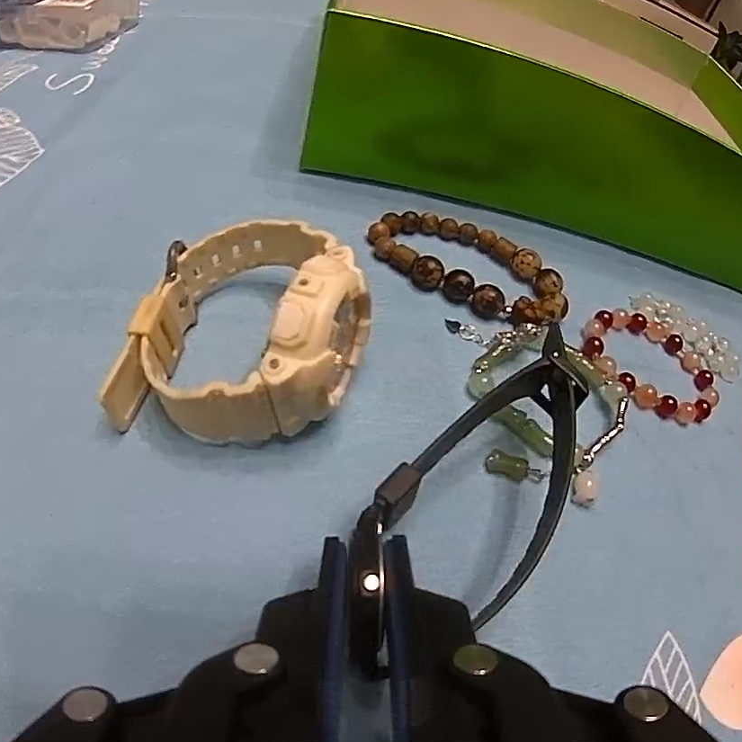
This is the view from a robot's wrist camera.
Is the cream watch more than 100 millimetres in width?
A) No B) Yes
Answer:
A) No
